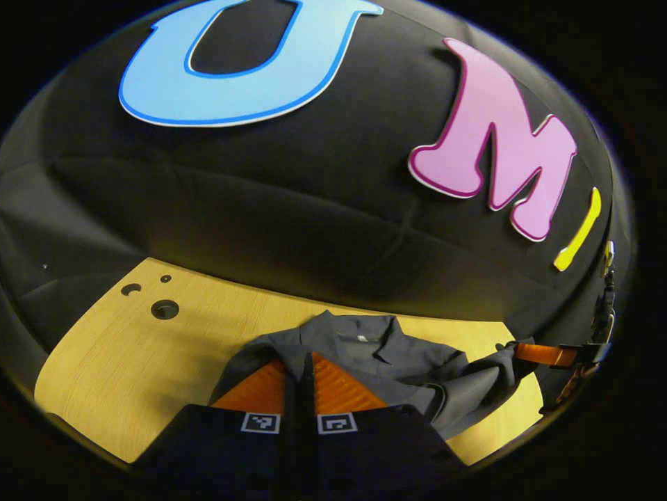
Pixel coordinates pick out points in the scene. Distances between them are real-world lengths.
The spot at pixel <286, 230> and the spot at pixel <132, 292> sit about 343 mm from each other.
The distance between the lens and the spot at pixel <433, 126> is 193 mm.
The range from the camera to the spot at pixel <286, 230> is 292 mm.
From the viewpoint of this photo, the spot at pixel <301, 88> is 164 mm away.
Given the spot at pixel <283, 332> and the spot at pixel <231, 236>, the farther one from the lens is the spot at pixel <283, 332>.
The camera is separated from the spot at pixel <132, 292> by 291 mm.
